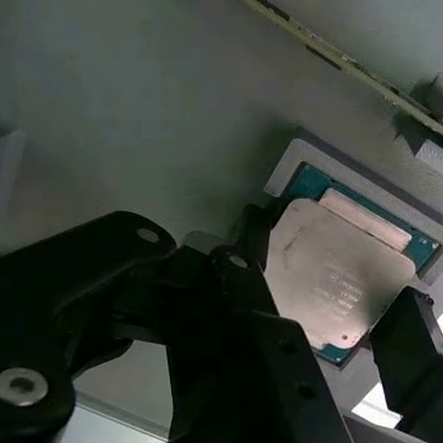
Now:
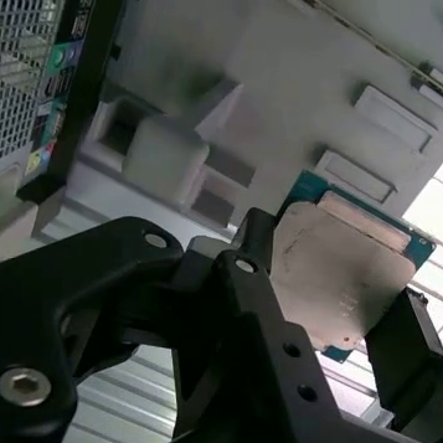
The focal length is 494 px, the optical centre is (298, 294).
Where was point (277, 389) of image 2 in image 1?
on the gripper
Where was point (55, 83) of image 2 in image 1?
out of view
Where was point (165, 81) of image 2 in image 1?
out of view
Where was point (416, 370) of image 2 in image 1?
on the gripper
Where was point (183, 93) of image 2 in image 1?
out of view
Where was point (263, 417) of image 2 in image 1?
on the gripper
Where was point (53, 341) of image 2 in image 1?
on the gripper
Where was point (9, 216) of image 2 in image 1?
out of view
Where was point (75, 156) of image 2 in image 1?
out of view
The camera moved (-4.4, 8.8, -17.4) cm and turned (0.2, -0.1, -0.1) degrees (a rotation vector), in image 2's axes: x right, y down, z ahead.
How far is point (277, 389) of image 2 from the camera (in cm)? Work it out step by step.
In image 1: it moves with the camera, so can't triangulate
Depth by eye ≈ 7.8 cm
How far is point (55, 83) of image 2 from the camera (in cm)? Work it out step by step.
In image 1: out of view, so can't triangulate
Depth by eye ≈ 28.9 cm
